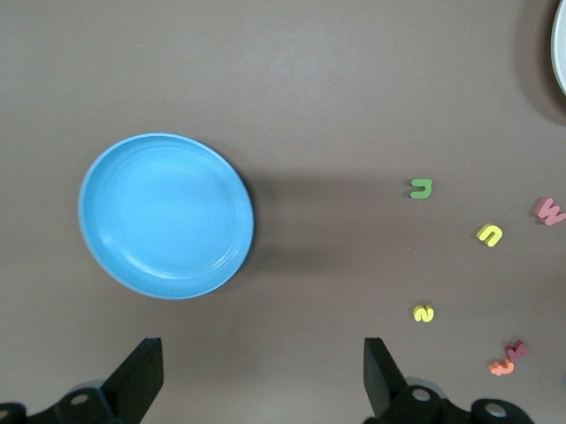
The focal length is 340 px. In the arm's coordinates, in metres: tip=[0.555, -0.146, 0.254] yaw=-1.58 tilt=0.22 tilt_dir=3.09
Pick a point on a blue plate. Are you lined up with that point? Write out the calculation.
Blue plate: at (165, 215)
Going straight down, the gripper lands at: (278, 203)
Offset right in the image ~ -0.134 m
Offset up in the image ~ -0.011 m
Image right, in the arm's axes = (cos(yaw), sin(yaw)) = (cos(-1.58), sin(-1.58)) = (-0.009, -1.000)
Image up, in the arm's axes = (-sin(yaw), cos(yaw)) = (1.000, -0.009)
Move = offset right * image right + offset up * image up = -0.134 * (-0.009, -1.000) + (-0.011) * (1.000, -0.009) = (-0.010, 0.134) m
New position = tip + move = (0.555, -0.146) + (-0.010, 0.134) = (0.545, -0.012) m
Distance to move = sqrt((-0.010)**2 + 0.134**2) = 0.134 m
Lined up (within 0.02 m)? 0.134 >= 0.02, so no
